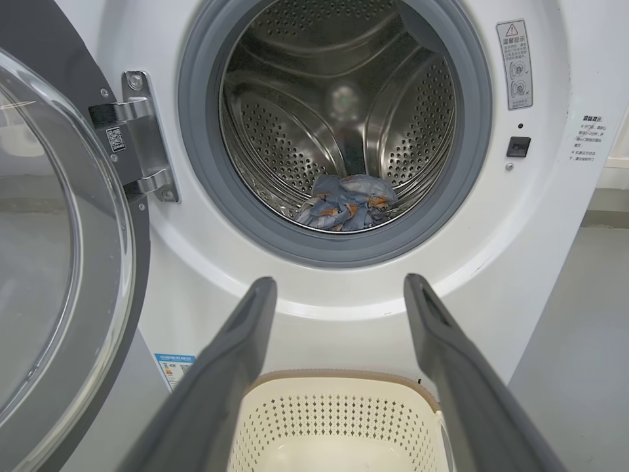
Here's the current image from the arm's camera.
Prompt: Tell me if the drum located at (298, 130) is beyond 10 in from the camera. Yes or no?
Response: Yes.

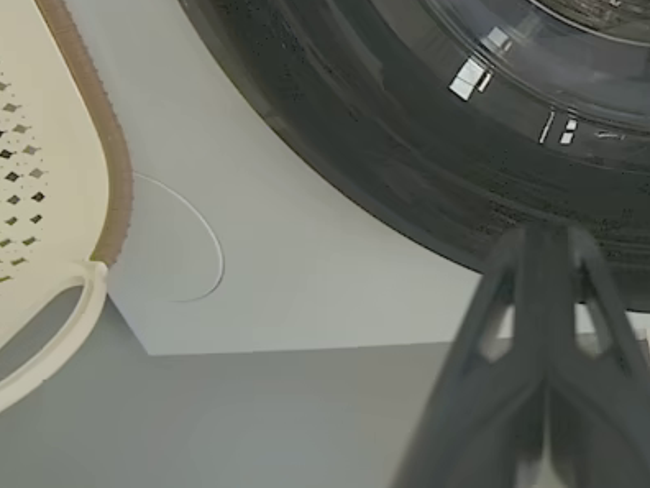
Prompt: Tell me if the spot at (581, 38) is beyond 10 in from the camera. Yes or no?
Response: Yes.

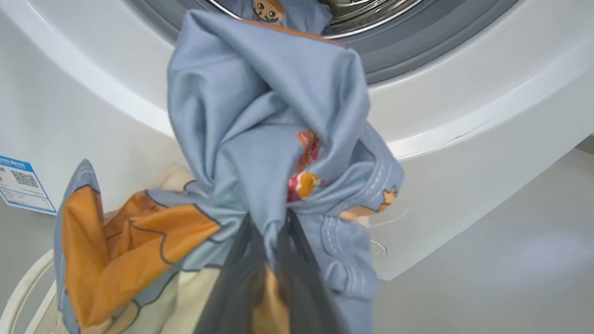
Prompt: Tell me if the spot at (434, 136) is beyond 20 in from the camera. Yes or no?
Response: No.

